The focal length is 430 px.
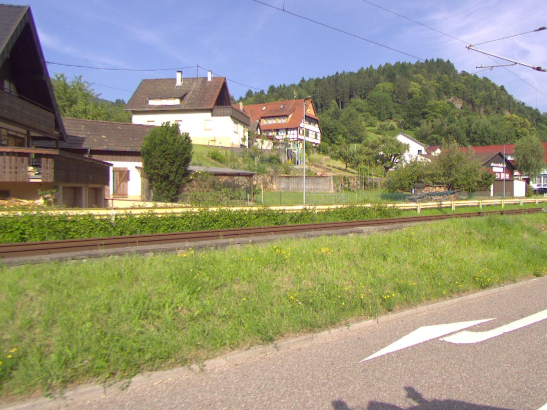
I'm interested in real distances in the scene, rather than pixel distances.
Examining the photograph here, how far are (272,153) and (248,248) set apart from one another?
44.8m

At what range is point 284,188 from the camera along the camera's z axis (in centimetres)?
4279

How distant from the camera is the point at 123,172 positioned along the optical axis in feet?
99.8

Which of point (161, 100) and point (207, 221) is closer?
point (207, 221)

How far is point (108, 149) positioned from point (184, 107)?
2955 centimetres

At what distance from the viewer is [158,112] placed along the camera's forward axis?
59122 millimetres

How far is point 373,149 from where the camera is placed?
6302 centimetres

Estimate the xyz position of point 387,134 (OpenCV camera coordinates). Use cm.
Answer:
(1696, -1012, 6263)

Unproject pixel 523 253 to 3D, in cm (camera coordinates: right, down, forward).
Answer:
(529, 100, 873)

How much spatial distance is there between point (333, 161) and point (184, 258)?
2481 inches

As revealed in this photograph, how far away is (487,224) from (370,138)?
55542 mm

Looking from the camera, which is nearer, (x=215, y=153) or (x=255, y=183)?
(x=255, y=183)

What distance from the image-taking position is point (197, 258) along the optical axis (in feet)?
19.4

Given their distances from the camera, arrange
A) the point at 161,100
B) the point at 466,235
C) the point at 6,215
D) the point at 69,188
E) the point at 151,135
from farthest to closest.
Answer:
the point at 161,100
the point at 151,135
the point at 69,188
the point at 6,215
the point at 466,235

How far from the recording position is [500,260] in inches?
312

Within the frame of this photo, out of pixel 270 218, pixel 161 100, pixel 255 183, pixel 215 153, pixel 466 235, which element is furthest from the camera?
pixel 161 100

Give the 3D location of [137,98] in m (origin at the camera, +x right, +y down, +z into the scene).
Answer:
(-18.54, -14.06, 60.70)

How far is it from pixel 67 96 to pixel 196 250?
166 feet

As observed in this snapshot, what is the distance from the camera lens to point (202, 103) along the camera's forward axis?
189 ft

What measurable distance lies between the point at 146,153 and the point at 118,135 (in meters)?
5.41

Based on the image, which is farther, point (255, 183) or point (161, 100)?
point (161, 100)

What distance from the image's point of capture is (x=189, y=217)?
14.3m

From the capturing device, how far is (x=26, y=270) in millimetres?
5224
